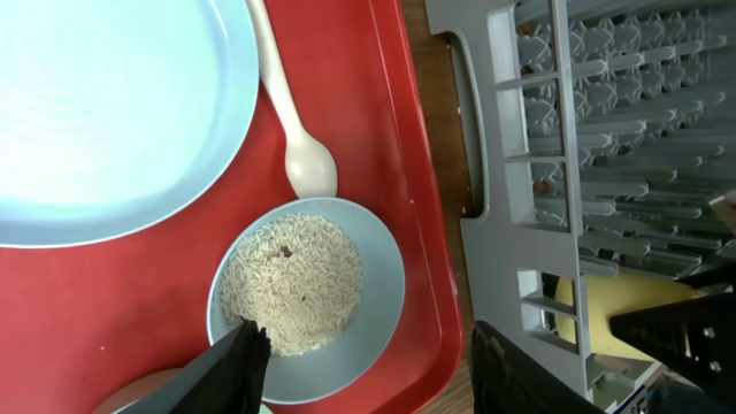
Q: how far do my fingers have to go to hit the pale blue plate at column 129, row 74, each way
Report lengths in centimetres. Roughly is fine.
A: 13 left, 5 up, 14 forward
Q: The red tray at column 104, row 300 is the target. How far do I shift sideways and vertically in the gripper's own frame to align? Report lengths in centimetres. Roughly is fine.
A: 14 left, 6 down
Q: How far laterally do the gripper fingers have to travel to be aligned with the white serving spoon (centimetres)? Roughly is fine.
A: 4 left
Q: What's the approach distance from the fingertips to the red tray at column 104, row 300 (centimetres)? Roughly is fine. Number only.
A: 9
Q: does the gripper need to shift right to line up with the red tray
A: no
